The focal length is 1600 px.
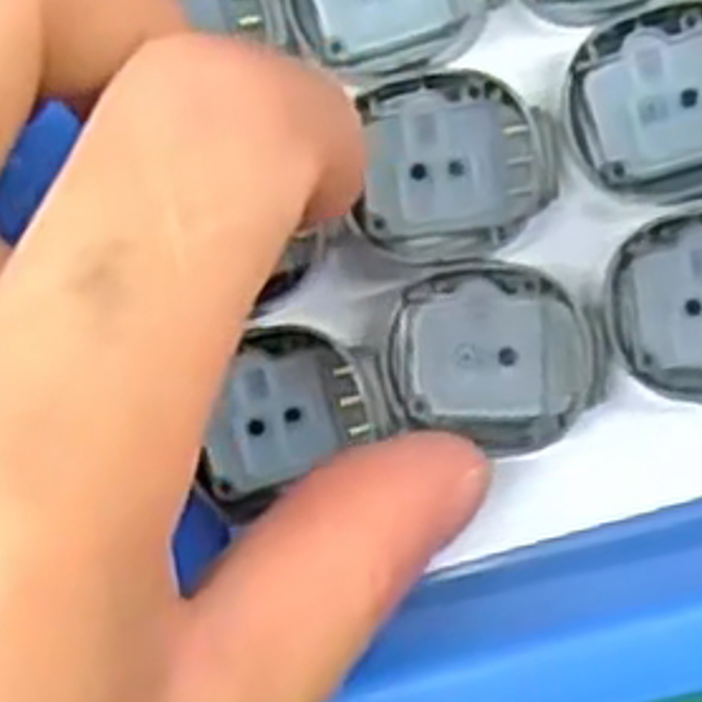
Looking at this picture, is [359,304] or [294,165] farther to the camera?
[359,304]

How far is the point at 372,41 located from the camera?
0.212 metres

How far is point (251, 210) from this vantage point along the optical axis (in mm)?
145

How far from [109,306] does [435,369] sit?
0.081m

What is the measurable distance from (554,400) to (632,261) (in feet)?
0.068

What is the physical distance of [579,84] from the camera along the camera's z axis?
0.684 ft

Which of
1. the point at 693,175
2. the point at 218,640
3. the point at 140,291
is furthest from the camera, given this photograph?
the point at 693,175

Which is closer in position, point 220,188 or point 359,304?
point 220,188

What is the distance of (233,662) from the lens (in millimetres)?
166

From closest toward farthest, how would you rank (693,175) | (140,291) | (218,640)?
(140,291)
(218,640)
(693,175)

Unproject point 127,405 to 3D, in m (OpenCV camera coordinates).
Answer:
(-0.019, 0.005, 0.139)

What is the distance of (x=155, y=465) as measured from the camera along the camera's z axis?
0.469ft

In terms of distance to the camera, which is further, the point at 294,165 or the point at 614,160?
the point at 614,160

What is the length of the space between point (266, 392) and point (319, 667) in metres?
0.047

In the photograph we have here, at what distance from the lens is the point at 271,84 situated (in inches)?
5.83

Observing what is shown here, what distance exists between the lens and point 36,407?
0.135m

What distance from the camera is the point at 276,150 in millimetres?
147

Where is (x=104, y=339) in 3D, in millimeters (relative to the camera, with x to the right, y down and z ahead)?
(-21, -1, 138)

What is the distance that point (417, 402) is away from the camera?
0.212 m

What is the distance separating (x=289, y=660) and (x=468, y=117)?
0.253 feet

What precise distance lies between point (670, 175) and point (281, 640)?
0.269 ft

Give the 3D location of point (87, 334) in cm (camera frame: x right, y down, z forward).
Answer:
(-2.3, -0.1, 13.8)
